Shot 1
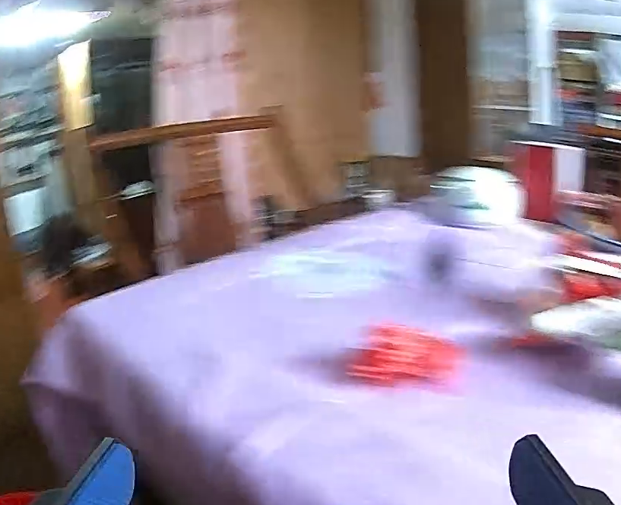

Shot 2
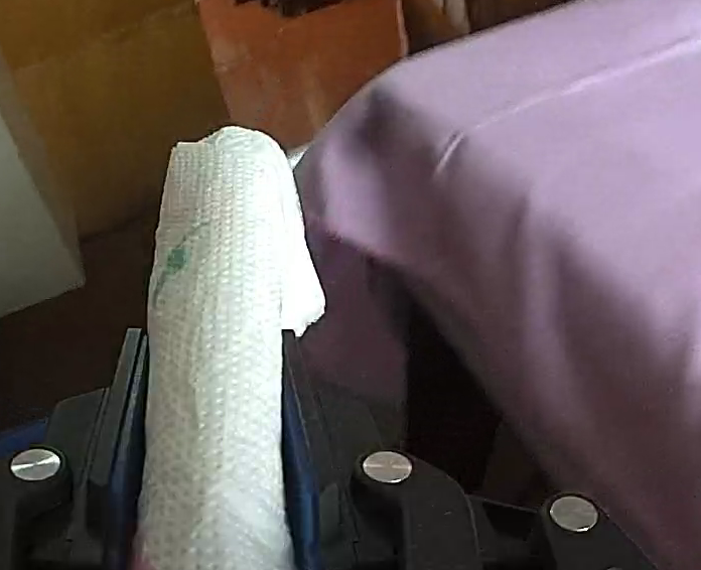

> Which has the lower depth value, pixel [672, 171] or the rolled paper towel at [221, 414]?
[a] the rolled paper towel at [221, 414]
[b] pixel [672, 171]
a
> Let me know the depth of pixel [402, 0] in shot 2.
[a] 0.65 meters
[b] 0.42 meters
a
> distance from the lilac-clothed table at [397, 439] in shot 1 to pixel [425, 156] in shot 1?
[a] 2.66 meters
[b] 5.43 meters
a
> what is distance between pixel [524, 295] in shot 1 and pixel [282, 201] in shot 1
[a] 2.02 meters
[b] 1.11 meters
a
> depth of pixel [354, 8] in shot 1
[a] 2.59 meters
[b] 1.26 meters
a
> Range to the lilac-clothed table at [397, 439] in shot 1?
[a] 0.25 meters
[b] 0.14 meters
a
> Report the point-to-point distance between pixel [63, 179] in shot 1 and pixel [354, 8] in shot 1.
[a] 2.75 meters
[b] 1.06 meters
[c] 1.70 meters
a
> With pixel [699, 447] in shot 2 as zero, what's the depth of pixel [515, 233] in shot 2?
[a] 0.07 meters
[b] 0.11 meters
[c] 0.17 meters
a
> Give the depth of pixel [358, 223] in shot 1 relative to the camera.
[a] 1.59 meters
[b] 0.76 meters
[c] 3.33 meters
b
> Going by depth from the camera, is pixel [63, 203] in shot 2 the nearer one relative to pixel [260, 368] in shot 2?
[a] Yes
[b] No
b
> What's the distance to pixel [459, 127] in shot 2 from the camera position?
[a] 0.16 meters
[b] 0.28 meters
b
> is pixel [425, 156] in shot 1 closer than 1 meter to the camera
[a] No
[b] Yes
a
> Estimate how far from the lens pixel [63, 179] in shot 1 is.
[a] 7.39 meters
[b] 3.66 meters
b
